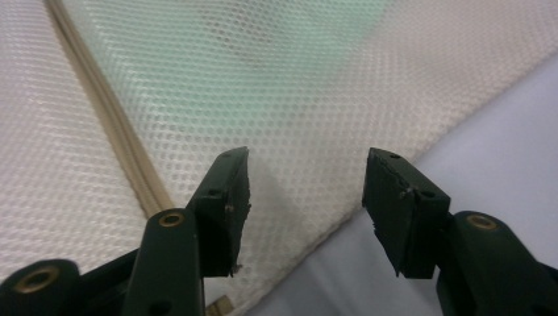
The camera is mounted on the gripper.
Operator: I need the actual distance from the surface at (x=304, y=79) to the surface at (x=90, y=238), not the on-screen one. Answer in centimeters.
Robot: approximately 12.0 centimeters
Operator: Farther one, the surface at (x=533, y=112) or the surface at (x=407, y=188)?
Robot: the surface at (x=533, y=112)
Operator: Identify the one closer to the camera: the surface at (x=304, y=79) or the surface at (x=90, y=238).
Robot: the surface at (x=90, y=238)
